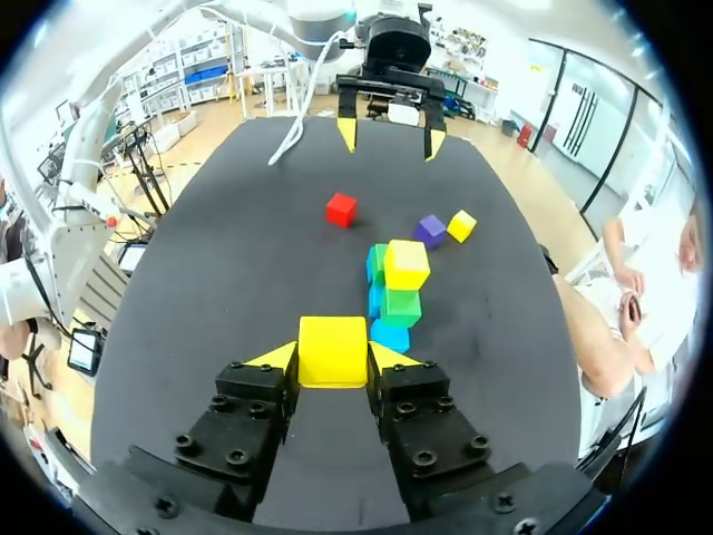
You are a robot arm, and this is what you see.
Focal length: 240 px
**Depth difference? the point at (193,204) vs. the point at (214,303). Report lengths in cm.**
9.6 centimeters

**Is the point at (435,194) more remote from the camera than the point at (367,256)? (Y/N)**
Y

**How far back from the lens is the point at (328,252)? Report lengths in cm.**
29.0 centimeters

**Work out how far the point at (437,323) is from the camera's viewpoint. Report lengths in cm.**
24.1 centimeters

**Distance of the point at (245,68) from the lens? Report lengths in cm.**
270.7 centimeters

